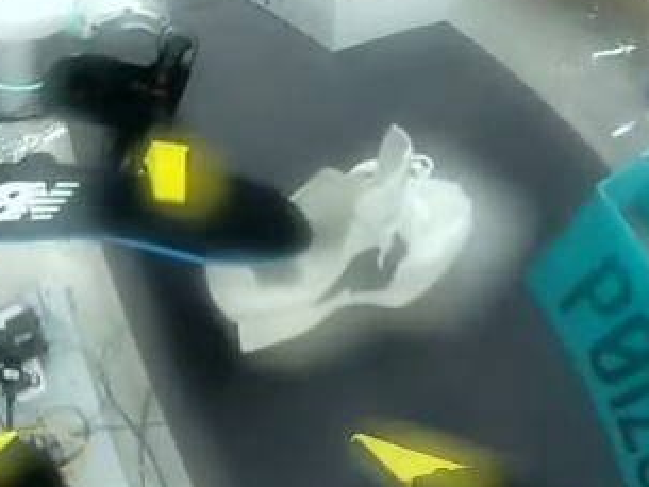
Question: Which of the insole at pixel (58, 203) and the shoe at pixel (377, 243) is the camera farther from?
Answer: shoe

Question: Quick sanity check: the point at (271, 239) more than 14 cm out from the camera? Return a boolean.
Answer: true

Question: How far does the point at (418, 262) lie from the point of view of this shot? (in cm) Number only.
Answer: 41.3

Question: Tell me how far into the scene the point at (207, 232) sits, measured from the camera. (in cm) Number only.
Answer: 28.4

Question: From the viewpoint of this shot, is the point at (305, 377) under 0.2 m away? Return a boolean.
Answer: false

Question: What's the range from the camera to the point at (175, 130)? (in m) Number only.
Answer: 0.298

